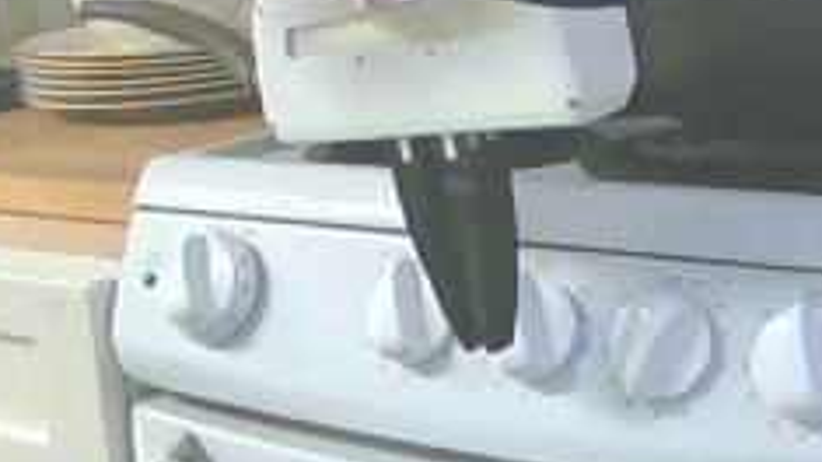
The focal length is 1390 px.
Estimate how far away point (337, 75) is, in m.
0.615
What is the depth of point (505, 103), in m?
0.552
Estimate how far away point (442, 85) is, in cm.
57.3
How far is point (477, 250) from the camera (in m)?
0.592
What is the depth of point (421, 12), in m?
0.575
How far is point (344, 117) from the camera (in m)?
0.617
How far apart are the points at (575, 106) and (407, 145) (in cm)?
10.7
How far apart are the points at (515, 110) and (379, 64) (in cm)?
7.8
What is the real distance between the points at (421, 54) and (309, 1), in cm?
7.0
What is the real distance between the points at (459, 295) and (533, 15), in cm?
14.8
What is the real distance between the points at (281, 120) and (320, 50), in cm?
4.6
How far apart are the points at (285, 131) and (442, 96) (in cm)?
11.0
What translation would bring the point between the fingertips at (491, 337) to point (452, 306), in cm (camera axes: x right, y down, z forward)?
-1.7, -1.5, -0.5
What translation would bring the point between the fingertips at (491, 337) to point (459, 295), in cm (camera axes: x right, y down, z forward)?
-1.3, -2.0, -0.9
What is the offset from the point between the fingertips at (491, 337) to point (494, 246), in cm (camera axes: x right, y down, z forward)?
0.2, -4.2, -1.6
